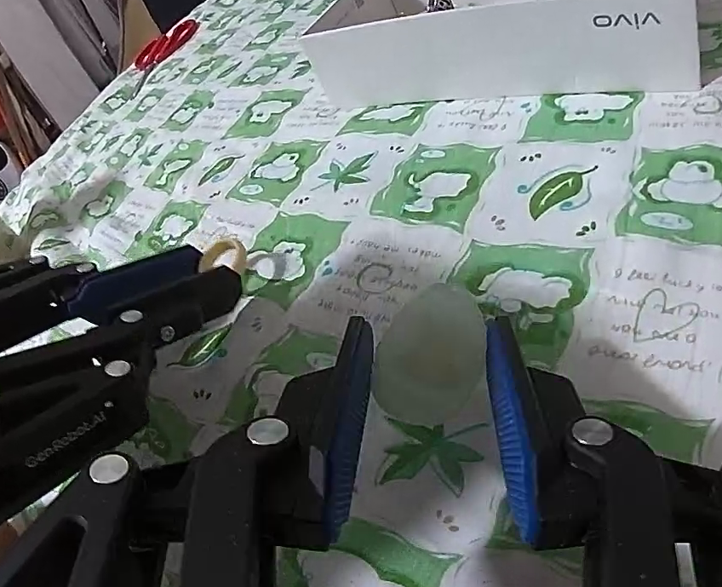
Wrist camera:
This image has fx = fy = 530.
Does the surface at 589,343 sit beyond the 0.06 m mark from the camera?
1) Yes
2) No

1

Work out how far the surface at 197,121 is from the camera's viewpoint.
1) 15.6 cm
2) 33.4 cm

2

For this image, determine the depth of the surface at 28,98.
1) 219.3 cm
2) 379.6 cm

1

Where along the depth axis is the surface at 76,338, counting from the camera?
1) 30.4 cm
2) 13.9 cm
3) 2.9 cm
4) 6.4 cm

2

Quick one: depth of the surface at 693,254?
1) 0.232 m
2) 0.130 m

2

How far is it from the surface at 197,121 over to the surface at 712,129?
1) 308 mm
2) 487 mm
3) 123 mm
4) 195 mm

1

